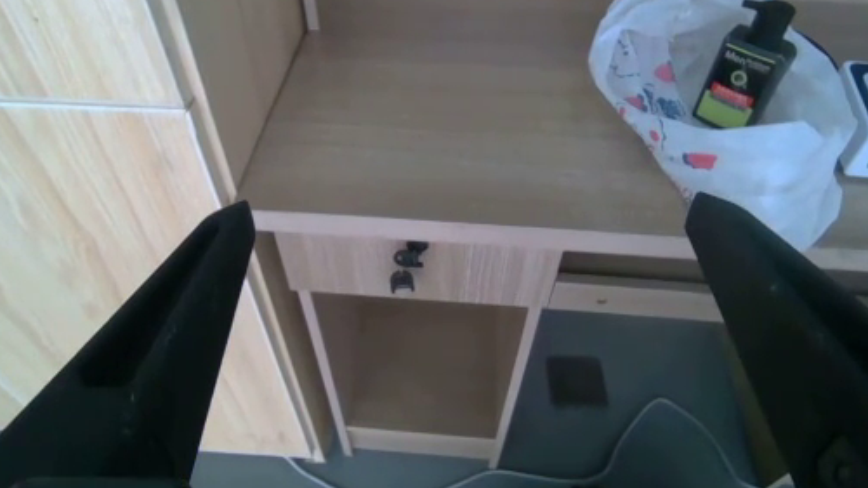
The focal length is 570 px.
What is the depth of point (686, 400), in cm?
109.7
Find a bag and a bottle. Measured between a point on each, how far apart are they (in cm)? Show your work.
Bag: at (764, 167), depth ≈ 44.0 cm
Bottle: at (756, 56), depth ≈ 54.5 cm
Difference in the image plane ≈ 13.6 cm
Depth difference = 54.5 - 44.0 = 10.5 cm
Straight-line distance = √(difference in the image plane² + depth difference²) = √(13.6² + 10.5²) = 17.2 cm
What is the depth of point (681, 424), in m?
1.070
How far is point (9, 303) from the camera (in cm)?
66.6
